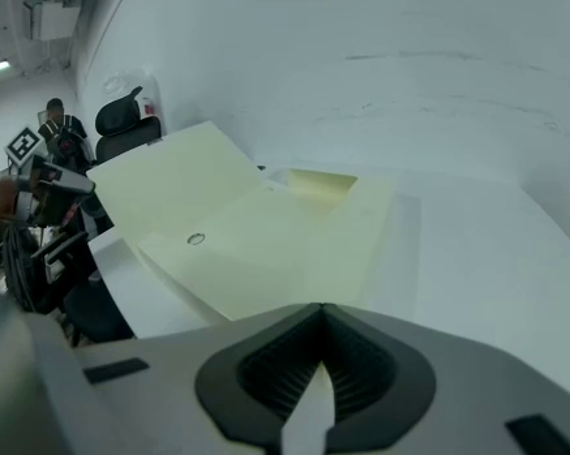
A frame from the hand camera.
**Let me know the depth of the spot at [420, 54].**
approximately 29.5 cm

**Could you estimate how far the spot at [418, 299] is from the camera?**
approximately 17.2 cm

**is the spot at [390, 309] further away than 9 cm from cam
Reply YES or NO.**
YES

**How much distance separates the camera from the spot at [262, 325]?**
approximately 8.7 cm

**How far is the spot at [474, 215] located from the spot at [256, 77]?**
approximately 75.0 cm

